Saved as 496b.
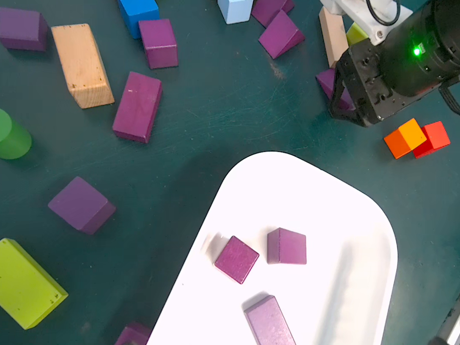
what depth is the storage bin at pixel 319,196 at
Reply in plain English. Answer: Relative to the camera, the storage bin at pixel 319,196 sits at a depth of 262 mm.
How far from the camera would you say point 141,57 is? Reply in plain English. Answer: From where the picture was taken, point 141,57 is about 311 mm away.
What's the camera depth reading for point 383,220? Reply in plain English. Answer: The image puts point 383,220 at a depth of 228 mm.
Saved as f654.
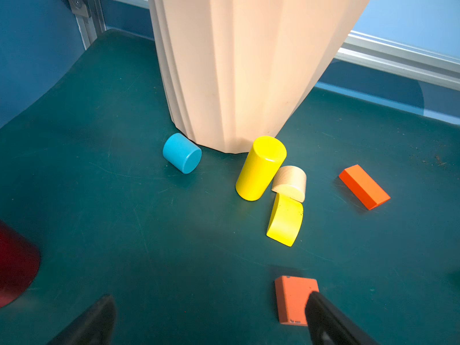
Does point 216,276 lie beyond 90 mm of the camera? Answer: Yes
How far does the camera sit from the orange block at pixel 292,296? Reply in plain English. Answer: In this image, the depth of the orange block at pixel 292,296 is roughly 141 mm.
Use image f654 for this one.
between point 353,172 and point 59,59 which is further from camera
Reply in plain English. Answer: Of point 353,172 and point 59,59, the more remote from the camera is point 59,59.
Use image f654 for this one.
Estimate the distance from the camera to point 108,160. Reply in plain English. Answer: The image puts point 108,160 at a depth of 188 mm.
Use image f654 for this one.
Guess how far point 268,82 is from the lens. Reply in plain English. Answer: The z-distance from the camera to point 268,82 is 158 mm.
